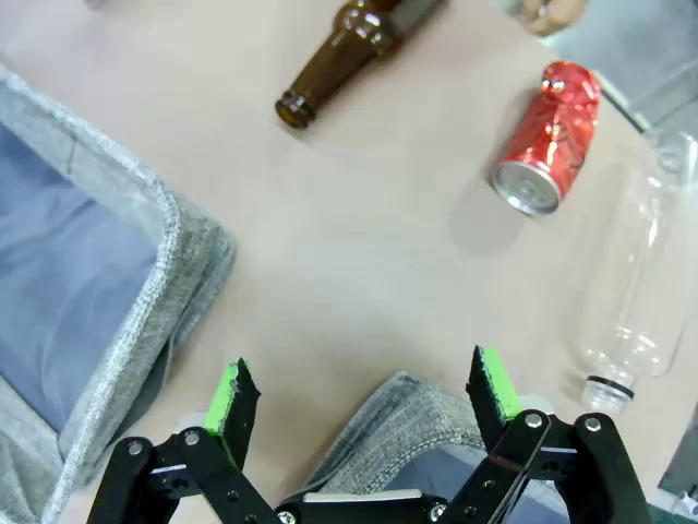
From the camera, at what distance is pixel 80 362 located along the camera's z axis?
0.217m

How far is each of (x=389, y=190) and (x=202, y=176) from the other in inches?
4.96

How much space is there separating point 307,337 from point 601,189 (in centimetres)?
27.0

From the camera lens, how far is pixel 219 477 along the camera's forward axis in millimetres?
79

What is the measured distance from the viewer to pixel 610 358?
0.271 m

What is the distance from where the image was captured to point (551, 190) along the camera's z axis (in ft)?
0.784

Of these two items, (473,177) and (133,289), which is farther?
(473,177)

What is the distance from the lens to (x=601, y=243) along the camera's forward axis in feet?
0.922

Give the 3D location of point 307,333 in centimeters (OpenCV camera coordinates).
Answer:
(-2.7, 4.0, 24.4)

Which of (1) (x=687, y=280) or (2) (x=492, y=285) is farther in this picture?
(1) (x=687, y=280)

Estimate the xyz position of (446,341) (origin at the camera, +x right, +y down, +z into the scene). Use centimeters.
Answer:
(6.4, 4.7, 25.5)

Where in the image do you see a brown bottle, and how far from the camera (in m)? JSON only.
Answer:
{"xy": [349, 48], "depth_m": 0.232}

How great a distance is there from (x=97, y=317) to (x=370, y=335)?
0.181 metres

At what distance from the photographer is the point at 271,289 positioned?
0.244 meters

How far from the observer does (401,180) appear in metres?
0.264

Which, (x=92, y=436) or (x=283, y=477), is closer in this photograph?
(x=92, y=436)

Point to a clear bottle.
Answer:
(639, 284)

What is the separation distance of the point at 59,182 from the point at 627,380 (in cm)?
47.5

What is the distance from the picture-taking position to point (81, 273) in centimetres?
22.4
